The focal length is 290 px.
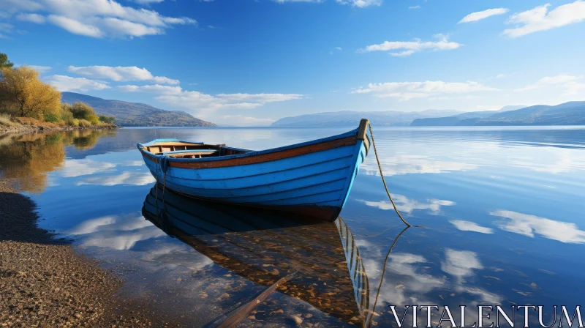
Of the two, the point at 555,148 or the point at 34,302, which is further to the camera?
the point at 555,148

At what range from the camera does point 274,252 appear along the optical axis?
6.41 m

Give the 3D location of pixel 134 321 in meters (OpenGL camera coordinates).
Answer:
(-2.10, -2.09, -3.88)

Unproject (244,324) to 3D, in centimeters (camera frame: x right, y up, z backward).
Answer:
(-64, -215, -390)

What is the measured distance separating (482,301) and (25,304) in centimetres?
678

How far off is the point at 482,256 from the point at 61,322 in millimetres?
7519

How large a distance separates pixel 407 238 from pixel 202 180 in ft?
21.7

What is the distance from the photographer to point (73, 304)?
4141mm

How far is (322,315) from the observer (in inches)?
165

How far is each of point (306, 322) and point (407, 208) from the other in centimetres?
695

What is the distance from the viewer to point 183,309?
13.8 ft

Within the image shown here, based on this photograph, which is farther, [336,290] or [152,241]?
[152,241]

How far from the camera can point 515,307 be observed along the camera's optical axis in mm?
4523

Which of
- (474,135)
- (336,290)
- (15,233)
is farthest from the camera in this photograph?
(474,135)

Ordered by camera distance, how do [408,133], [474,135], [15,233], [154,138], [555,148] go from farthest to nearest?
1. [408,133]
2. [474,135]
3. [154,138]
4. [555,148]
5. [15,233]

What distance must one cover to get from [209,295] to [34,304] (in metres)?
2.35

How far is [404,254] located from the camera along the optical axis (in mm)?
6402

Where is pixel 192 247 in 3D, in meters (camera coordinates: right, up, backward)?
(-2.31, -1.92, -6.74)

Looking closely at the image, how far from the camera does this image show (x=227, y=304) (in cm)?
438

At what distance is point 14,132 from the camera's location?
43.9m

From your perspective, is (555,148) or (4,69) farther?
(4,69)

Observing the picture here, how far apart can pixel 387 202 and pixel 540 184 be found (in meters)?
8.06

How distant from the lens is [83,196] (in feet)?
35.6
